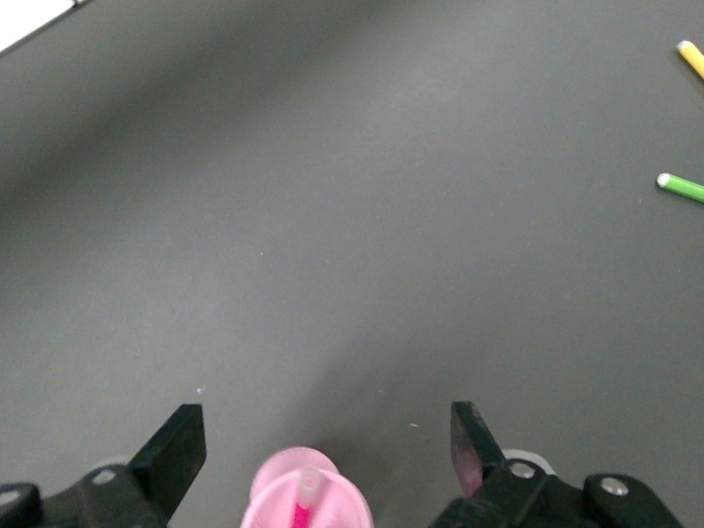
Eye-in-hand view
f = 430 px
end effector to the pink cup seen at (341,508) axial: 0.138 m
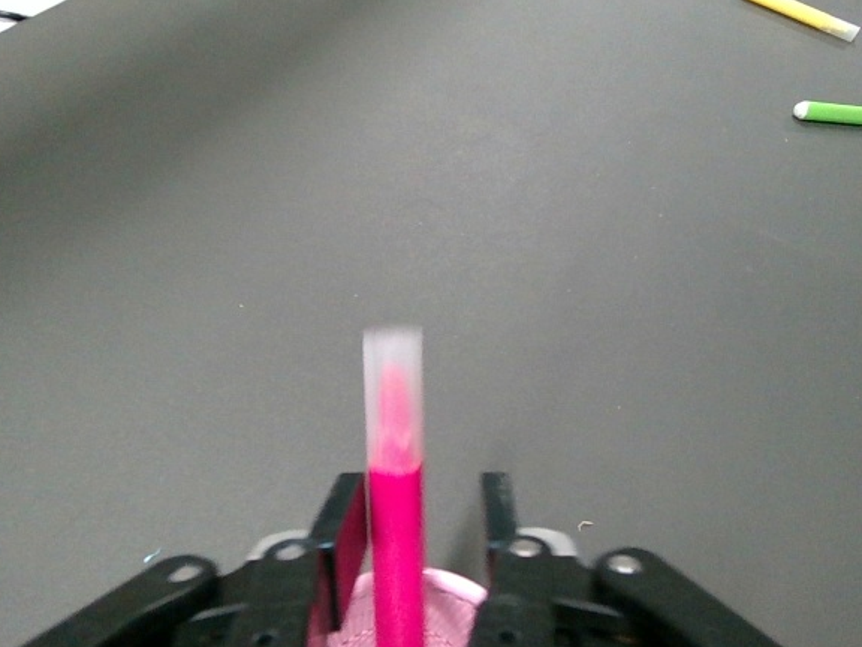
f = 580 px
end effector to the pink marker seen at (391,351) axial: 0.151 m
